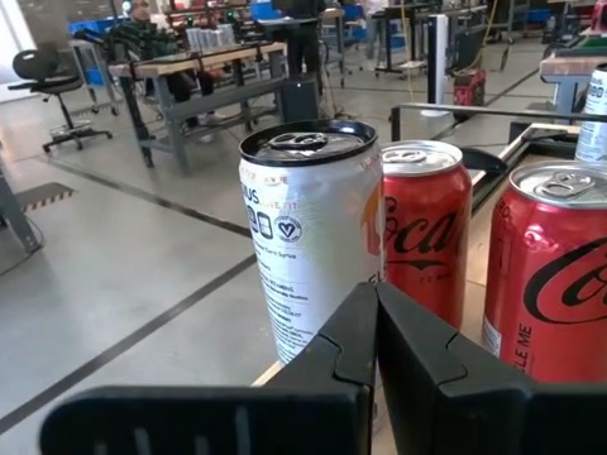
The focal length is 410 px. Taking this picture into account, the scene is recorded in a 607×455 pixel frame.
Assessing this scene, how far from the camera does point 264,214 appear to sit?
15.4 centimetres

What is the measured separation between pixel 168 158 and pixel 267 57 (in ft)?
4.220

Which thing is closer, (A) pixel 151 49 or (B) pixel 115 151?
(A) pixel 151 49

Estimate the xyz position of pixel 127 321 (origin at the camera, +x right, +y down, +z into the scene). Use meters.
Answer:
(-0.758, 0.409, 1.836)

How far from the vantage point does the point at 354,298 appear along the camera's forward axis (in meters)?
0.093

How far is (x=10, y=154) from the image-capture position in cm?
467.8

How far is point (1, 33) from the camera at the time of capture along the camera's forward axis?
5.417 metres

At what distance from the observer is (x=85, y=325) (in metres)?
1.852

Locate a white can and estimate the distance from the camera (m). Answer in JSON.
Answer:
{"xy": [309, 240], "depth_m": 0.151}

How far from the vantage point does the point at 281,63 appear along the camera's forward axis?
12.265ft

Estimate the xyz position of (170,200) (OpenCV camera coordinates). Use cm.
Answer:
(-94.5, -19.4, 302.7)

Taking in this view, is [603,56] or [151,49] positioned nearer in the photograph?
[603,56]

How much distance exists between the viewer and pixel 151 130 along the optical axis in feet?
12.807

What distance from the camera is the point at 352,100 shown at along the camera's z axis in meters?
4.882

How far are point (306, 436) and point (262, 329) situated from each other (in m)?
1.674

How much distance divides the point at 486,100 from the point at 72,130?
454.9 centimetres

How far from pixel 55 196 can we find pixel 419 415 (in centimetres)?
384.4

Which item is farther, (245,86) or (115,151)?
(115,151)
